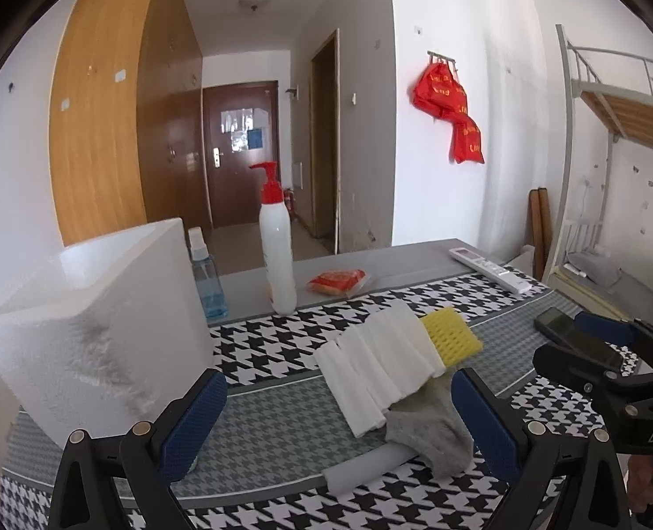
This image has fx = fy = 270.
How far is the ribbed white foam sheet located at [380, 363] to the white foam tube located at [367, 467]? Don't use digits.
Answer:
Ten centimetres
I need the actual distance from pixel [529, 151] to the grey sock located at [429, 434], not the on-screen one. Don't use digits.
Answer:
Two hundred twenty-nine centimetres
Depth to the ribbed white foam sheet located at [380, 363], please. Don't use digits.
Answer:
Twenty-four centimetres
